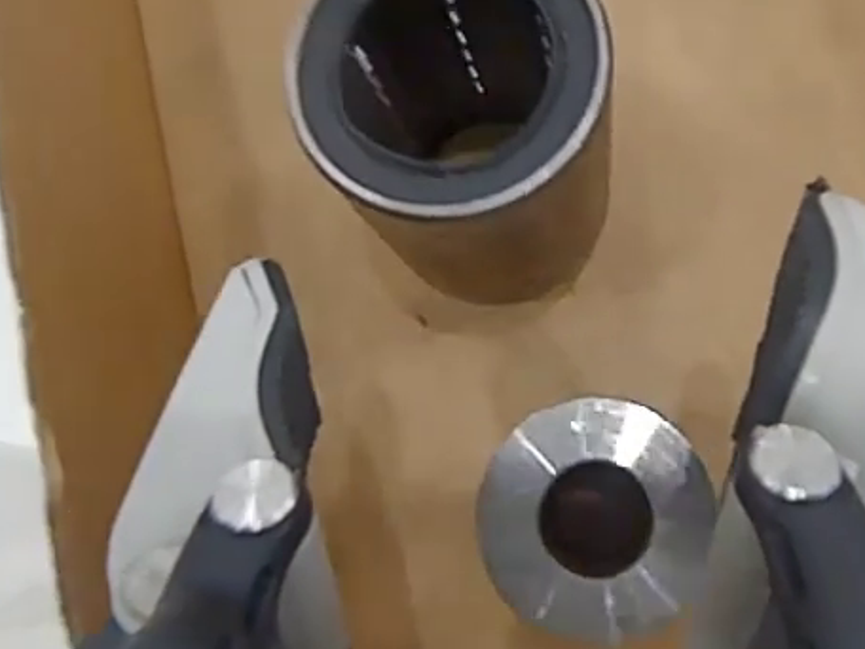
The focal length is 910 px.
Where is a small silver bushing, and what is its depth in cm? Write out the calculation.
Position in the image: (598, 519)
Opposite edges: (570, 637), (619, 399)
Size in pixels = √((619 - 570)² + (637 - 399)²) = 243 px
Physical size ≈ 3.7 cm
Distance = focal length × physical size / size in pixels = 910 × 3.7 / 243 = 13.9 cm
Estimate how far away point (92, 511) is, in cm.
13.9
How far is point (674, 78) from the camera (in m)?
0.206
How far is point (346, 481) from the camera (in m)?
0.192
